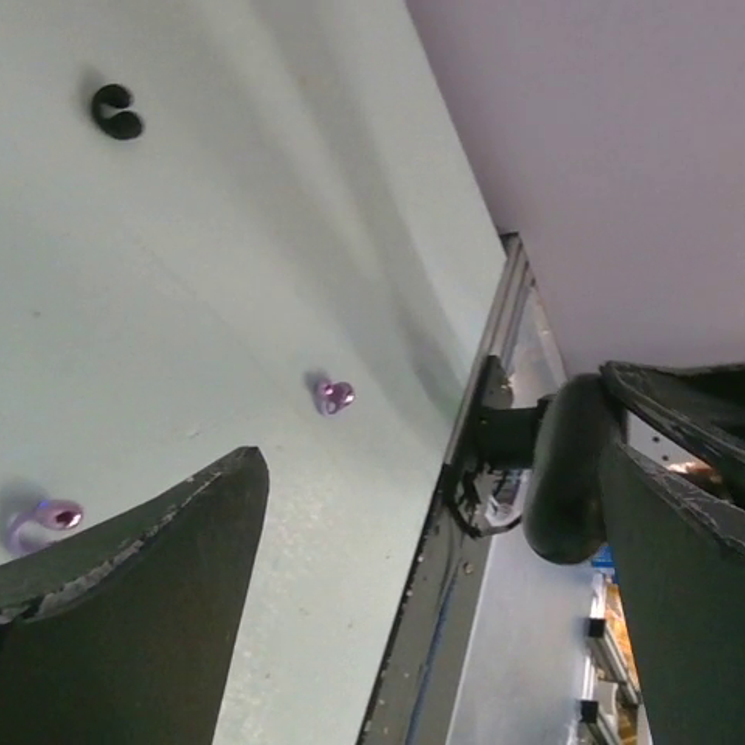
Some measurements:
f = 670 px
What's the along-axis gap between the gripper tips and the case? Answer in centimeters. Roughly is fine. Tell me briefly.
About 2 cm along the axis.
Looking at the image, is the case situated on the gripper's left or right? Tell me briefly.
The answer is right.
